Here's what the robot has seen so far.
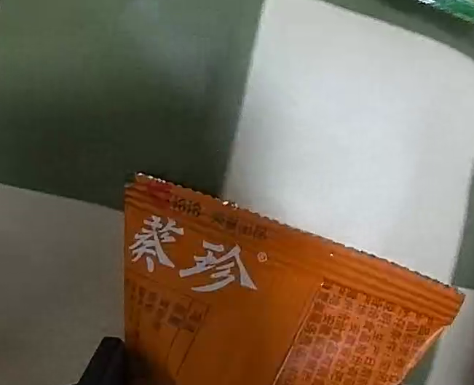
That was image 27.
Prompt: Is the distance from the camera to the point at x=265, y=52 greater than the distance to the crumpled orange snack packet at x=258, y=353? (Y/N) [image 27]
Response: Y

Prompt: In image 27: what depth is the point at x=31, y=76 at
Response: It's roughly 11.9 centimetres from the lens.

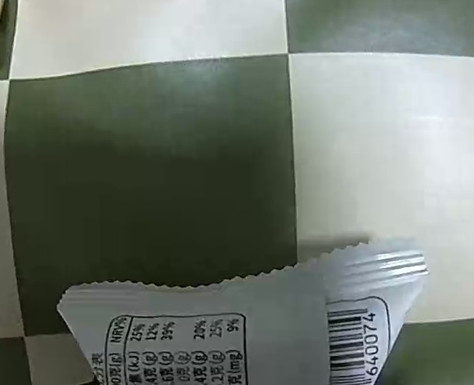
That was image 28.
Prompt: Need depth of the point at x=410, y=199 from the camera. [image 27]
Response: The camera is 13.2 centimetres from the point at x=410, y=199.

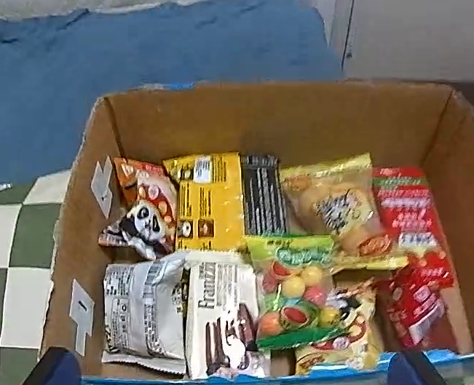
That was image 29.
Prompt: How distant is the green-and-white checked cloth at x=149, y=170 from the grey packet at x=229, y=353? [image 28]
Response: They're about 4.5 centimetres apart.

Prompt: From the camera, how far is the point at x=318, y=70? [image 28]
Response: Its depth is about 10.4 centimetres.

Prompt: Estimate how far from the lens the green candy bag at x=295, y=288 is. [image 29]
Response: The depth is 30.8 centimetres.

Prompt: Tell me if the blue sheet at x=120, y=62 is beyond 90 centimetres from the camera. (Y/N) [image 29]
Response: Y

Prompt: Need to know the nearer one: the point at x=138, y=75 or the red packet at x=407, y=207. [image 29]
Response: Pretty sure it's the red packet at x=407, y=207.

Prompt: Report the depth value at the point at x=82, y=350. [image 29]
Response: About 29.2 centimetres from the camera.

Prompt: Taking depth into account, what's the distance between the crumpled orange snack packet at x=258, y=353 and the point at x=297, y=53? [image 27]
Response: roughly 8.6 centimetres

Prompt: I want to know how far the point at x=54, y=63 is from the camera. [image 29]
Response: It's 121.6 centimetres away.

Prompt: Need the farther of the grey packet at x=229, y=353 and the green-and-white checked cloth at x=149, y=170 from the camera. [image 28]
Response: My answer is the green-and-white checked cloth.

